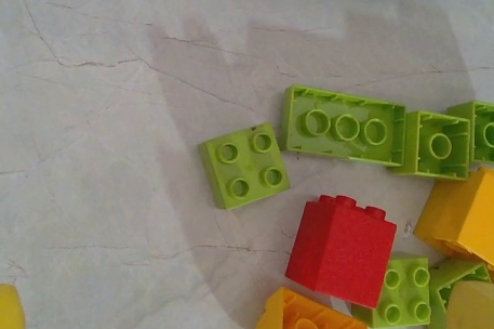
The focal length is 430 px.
To widen the gap between the yellow-orange brick at 472,219 and the lime green lego at 242,160 by moving only the yellow-orange brick at 472,219, should it be shoved left or right in the image?
A. right B. left
=> A.
Trimming the image upward from its lower edge, which of the yellow-orange brick at 472,219 or the lime green lego at 242,160 is the first to be trimmed off?
A. the lime green lego B. the yellow-orange brick
=> B.
Once the image is turned upside down by a half-turn rotation, is the lime green lego at 242,160 on the left or right of the yellow-orange brick at 472,219?
A. right B. left
=> A.
